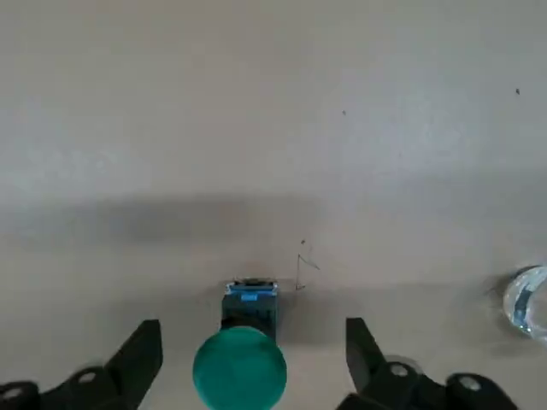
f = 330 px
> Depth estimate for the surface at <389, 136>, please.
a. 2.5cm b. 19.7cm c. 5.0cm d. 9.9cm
b
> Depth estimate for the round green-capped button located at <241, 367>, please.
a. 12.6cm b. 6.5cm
a
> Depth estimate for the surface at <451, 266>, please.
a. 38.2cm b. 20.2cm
b
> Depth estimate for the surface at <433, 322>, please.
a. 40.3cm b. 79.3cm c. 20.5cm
c
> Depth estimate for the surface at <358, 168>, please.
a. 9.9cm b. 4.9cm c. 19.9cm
c
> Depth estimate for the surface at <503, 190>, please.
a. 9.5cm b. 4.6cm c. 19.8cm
c
